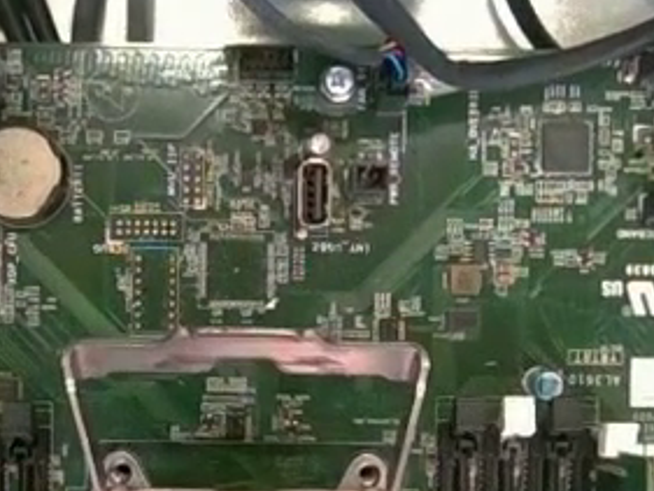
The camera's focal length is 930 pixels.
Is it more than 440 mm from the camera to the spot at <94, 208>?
no

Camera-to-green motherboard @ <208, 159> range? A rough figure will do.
It's 213 mm away.

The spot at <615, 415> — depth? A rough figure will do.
About 214 mm from the camera.

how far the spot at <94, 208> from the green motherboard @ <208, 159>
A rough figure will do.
Looks like 28 mm.

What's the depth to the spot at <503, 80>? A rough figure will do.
It's about 208 mm away.

